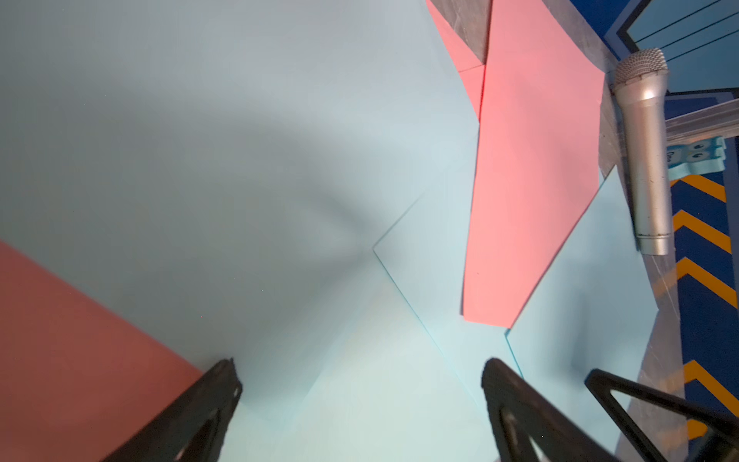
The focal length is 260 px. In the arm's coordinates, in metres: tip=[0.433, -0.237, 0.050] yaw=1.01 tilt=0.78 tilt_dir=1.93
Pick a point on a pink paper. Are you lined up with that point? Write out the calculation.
Pink paper: pixel (540, 121)
Spot straight below the gripper: (326, 348)
Gap right in the picture ~ 0.206 m
Gap up in the picture ~ 0.160 m
Picture right, in the arm's axes = (cos(yaw), sin(yaw)) = (cos(1.01), sin(1.01)) = (0.532, 0.847)
Picture up, in the arm's axes = (-sin(yaw), cos(yaw)) = (-0.847, 0.532)
Move = gap right * picture right + gap up * picture up = 0.206 * (0.532, 0.847) + 0.160 * (-0.847, 0.532) = (-0.026, 0.260) m
Target = tip + move = (0.433, -0.237) + (-0.026, 0.260) = (0.407, 0.023) m
Distance to move = sqrt((-0.026)**2 + 0.260**2) = 0.261 m
Lined up (within 0.02 m)? 0.261 >= 0.02, so no
